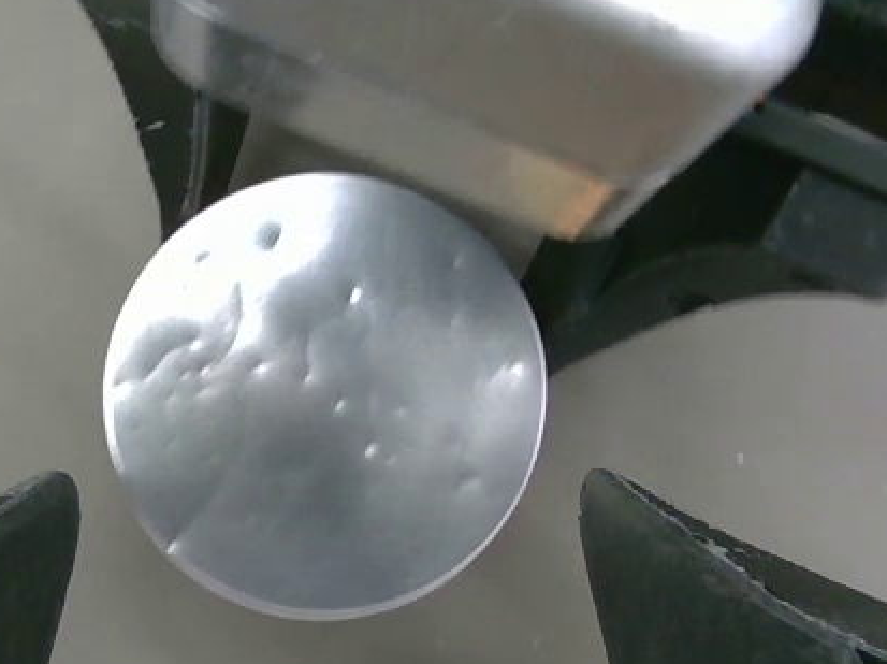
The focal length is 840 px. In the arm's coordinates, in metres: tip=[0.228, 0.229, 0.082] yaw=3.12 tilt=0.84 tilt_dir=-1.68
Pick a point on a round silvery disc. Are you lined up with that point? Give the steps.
Round silvery disc: pixel (327, 383)
Where the gripper would land if it went straight down: (325, 500)
Offset right in the image ≈ 0.001 m
Offset up in the image ≈ 0.021 m
Image right, in the arm's axes = (cos(yaw), sin(yaw)) = (cos(3.12), sin(3.12)) = (-1.000, 0.022)
Image up, in the arm's axes = (-sin(yaw), cos(yaw)) = (-0.022, -1.000)
Move = offset right × image right + offset up × image up = 0.001 × (-1.000, 0.022) + 0.021 × (-0.022, -1.000) = (-0.001, -0.021) m
New position = tip + move = (0.228, 0.229) + (-0.001, -0.021) = (0.227, 0.208) m
Length of the move = √((-0.001)² + (-0.021)²) = 0.021 m
Lined up (within 0.02 m)? 0.021 ≥ 0.02, so no
